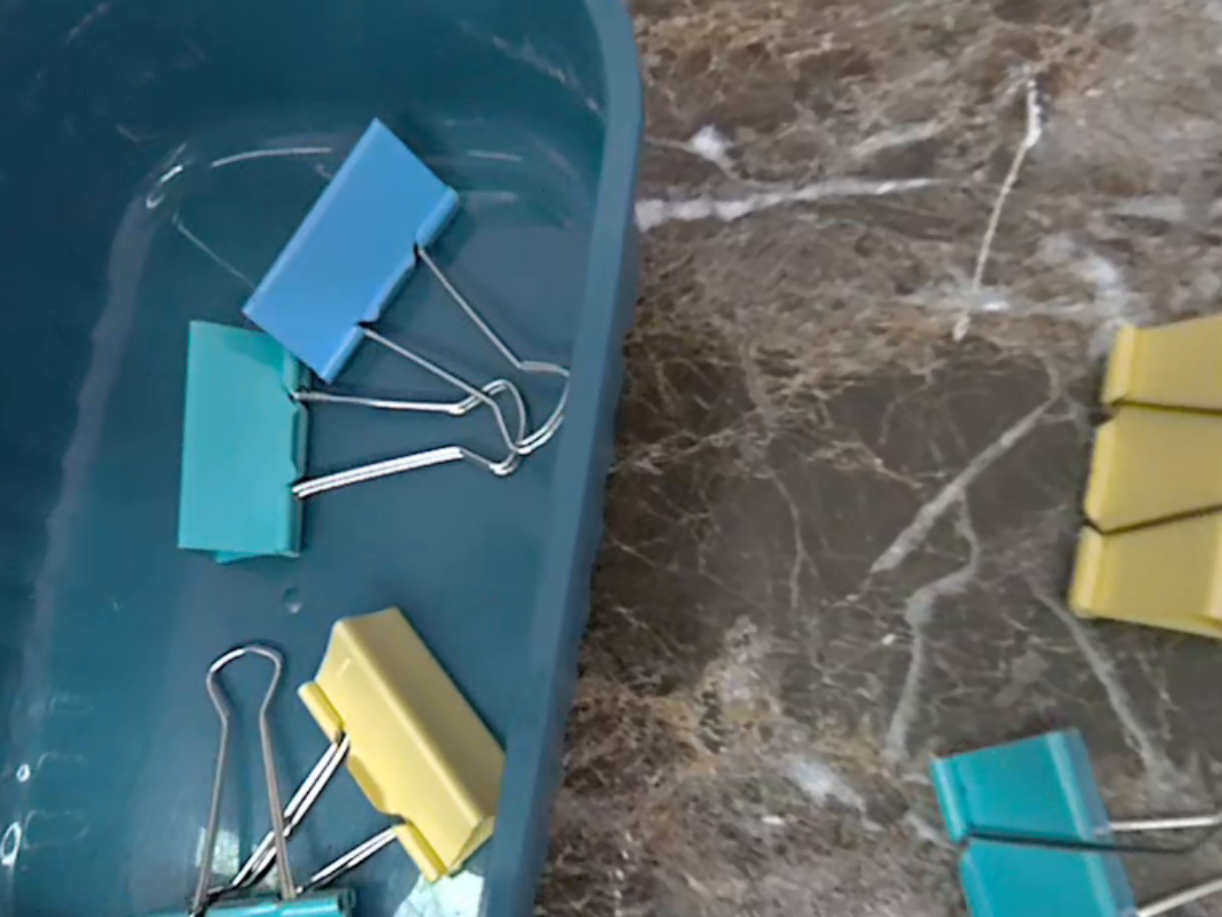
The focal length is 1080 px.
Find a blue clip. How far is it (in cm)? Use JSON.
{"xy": [389, 206], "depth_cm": 24.7}
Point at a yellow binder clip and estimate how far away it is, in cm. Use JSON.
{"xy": [1181, 447], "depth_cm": 18.8}
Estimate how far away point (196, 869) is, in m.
0.25
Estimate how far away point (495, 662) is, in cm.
23.5
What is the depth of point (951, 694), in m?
0.21
